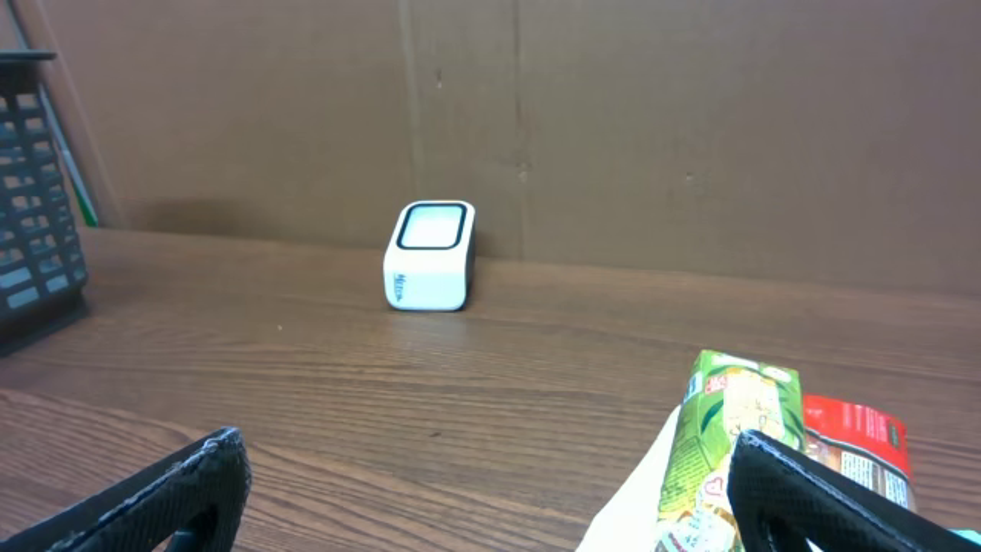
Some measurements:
The axial distance from the jaws to the green packet is 0.140m.
Taken left-right from the claw, the green packet is located 0.135m to the right.
